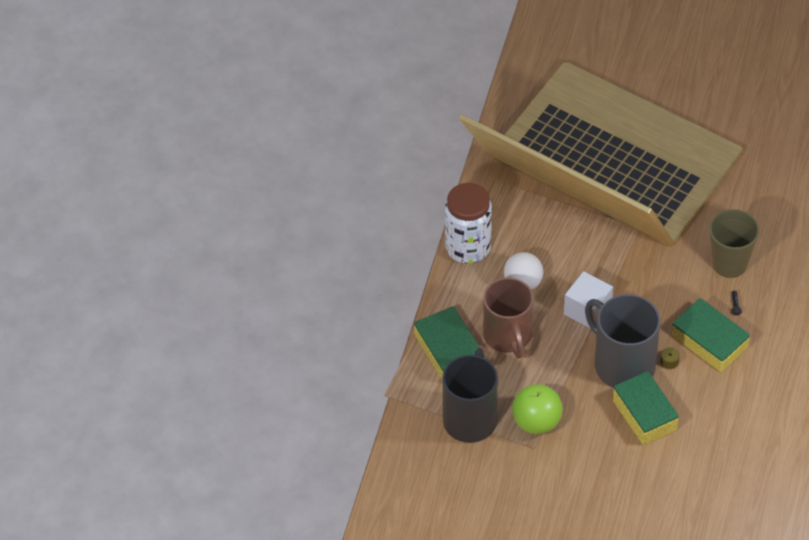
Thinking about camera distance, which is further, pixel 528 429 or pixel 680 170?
pixel 680 170

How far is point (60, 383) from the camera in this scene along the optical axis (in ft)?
16.08

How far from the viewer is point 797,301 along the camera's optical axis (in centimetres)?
421.9

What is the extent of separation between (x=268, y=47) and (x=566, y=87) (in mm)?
1022

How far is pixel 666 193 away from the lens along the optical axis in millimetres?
4322

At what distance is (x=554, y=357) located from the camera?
4.17 meters

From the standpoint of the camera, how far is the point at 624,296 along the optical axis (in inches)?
161.15

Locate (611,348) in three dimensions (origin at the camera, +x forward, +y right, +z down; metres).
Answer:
(4.062, 0.288, 0.109)

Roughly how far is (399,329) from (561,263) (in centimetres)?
74.2

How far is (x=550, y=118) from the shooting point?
173.65 inches

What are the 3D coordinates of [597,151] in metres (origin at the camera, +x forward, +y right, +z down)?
(4.371, 0.288, -0.177)

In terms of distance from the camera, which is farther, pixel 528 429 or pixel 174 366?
pixel 174 366

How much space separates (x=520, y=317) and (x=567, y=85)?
0.49 metres

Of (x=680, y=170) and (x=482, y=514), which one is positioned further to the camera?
(x=680, y=170)

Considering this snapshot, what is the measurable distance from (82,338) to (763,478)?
55.01 inches

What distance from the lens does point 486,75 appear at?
17.338 feet

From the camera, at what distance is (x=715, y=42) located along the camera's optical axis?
4.51m
